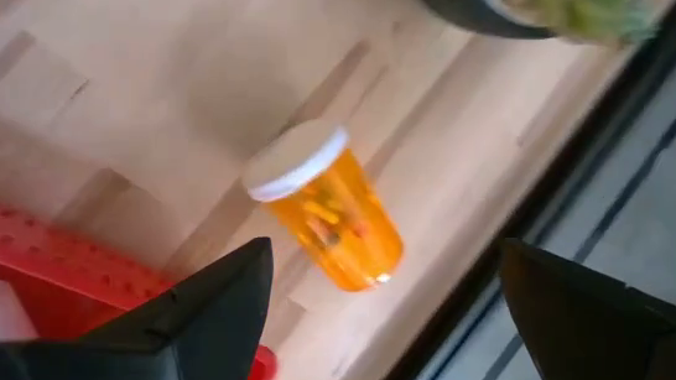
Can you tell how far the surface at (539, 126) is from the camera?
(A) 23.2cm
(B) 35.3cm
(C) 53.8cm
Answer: A
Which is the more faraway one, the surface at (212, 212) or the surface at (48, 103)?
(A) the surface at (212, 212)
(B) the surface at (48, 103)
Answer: A
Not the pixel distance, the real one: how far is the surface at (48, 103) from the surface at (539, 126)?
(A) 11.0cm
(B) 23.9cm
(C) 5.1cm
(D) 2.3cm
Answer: B
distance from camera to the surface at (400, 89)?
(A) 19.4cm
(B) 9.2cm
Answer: A
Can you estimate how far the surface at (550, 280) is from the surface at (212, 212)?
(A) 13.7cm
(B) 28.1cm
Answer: A
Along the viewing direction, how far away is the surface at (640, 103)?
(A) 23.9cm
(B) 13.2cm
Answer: A
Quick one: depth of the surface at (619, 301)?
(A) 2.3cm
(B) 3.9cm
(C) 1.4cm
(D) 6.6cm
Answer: D
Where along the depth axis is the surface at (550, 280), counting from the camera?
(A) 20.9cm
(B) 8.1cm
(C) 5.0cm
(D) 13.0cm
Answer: B
